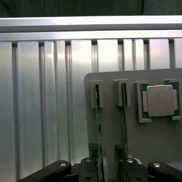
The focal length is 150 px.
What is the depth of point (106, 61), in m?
0.23
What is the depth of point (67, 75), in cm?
22.6
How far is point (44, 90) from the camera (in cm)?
22.4
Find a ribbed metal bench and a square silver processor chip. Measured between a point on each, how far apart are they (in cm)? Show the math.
Ribbed metal bench: pixel (35, 113), depth ~ 22.0 cm
Square silver processor chip: pixel (160, 100), depth ~ 20.6 cm
Offset across the image ~ 18.1 cm
Depth offset = 22.0 - 20.6 = 1.4 cm
Distance = sqrt(offset across the image**2 + depth offset**2) = sqrt(18.1**2 + 1.4**2) = 18.2 cm
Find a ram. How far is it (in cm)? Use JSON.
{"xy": [98, 121], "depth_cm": 20.0}
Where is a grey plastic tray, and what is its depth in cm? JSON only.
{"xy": [156, 140], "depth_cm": 22.0}
